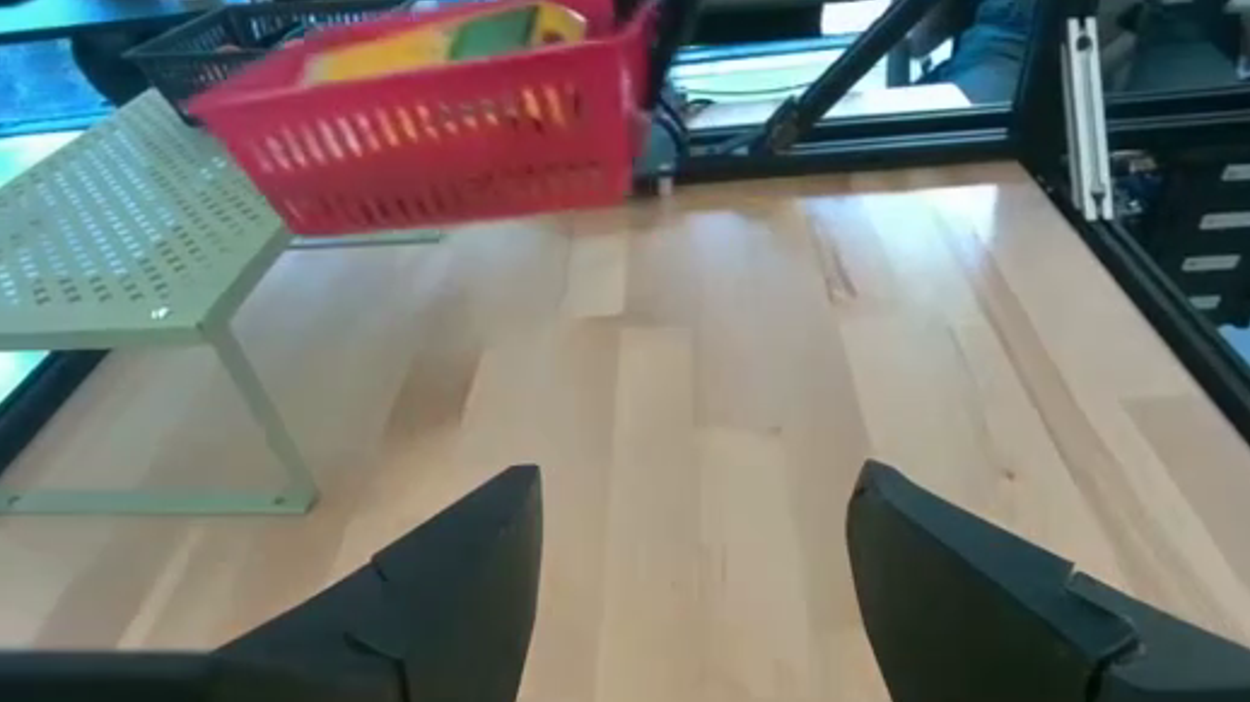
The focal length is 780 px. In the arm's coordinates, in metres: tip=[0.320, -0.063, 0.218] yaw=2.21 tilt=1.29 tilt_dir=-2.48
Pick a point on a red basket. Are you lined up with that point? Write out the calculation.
Red basket: pixel (445, 92)
Where the gripper would land if it went straight down: below the image
Offset right in the image ≈ -0.064 m
Offset up in the image ≈ 0.170 m
Image right, in the arm's axes = (cos(yaw), sin(yaw)) = (cos(2.21), sin(2.21)) = (-0.597, 0.803)
Image up, in the arm's axes = (-sin(yaw), cos(yaw)) = (-0.803, -0.597)
Move = offset right * image right + offset up * image up = -0.064 * (-0.597, 0.803) + 0.170 * (-0.803, -0.597) = (-0.098, -0.153) m
New position = tip + move = (0.320, -0.063) + (-0.098, -0.153) = (0.222, -0.216) m
Length of the move = sqrt((-0.098)^2 + (-0.153)^2) = 0.182 m
Lined up (within 0.02 m)? 0.182 >= 0.02, so no
